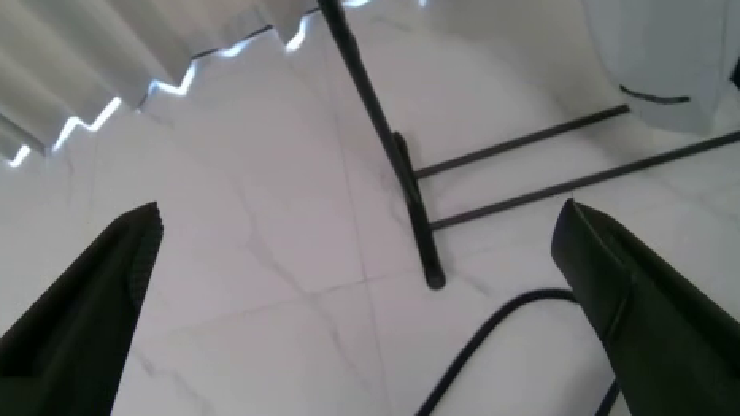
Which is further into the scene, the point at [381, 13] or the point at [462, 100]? The point at [381, 13].
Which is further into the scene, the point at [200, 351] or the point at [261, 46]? The point at [261, 46].
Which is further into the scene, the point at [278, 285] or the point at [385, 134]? The point at [278, 285].
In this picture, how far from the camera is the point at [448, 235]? 1.18 meters.
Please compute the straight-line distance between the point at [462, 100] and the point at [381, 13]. 0.42 meters.
